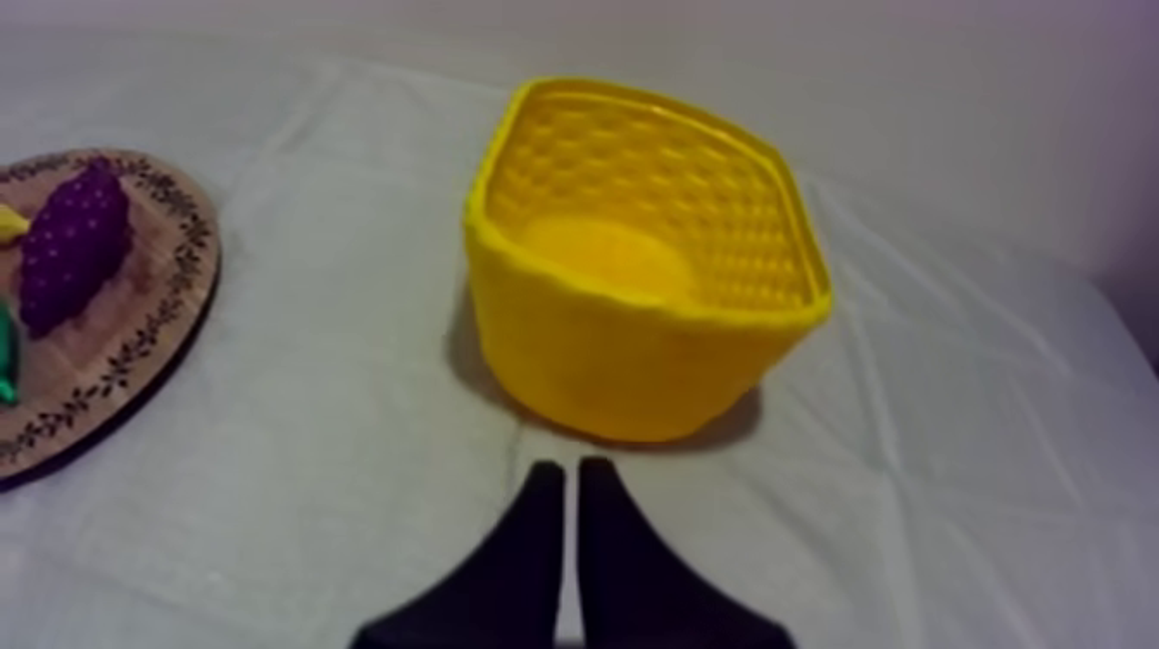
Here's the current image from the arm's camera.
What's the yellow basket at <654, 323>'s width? 161 mm
